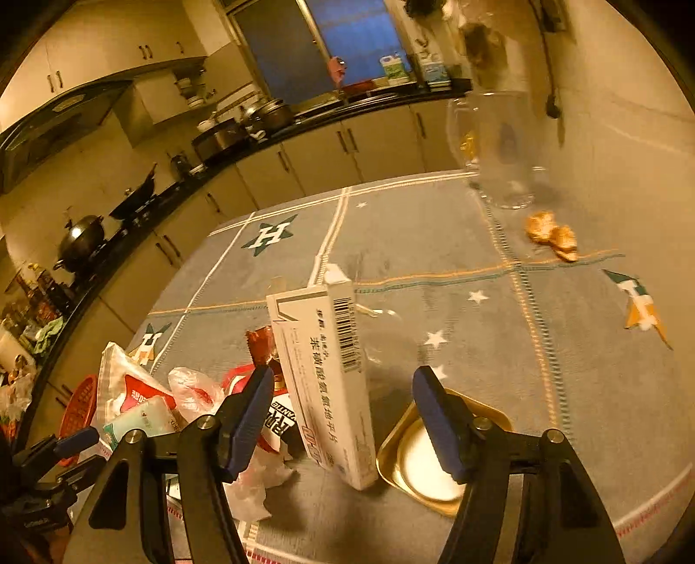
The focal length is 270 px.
For the spot at <286, 83> and the spot at <456, 349>, which is farther from the camera? Answer: spot at <286, 83>
Work out how far the spot at <251, 153> is from the camera's viewpoint. Use centimetres. Answer: 136.6
Which has the larger distance to the camera, the spot at <527, 203> or the spot at <551, 371>? Answer: spot at <527, 203>
I want to know how far the spot at <135, 416> is from the spot at <321, 481>. Use centimetres. Answer: 13.6
I'd like the distance from the camera to the spot at <135, 416>. Use centimetres. Answer: 12.9
At what distance from the camera does the spot at <321, 481> appear, in centimetres? Answer: 14.6
